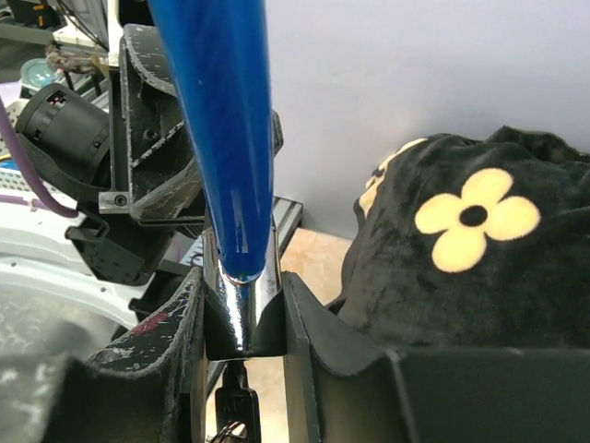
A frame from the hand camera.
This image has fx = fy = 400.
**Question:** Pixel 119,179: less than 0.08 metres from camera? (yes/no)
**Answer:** no

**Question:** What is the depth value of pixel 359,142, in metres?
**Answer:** ~0.58 metres

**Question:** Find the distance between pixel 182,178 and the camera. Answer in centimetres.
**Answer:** ~15 centimetres

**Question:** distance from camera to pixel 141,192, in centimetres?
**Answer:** ~17 centimetres

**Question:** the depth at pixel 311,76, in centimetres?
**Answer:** ~53 centimetres

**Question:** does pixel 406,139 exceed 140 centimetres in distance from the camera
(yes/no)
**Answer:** no

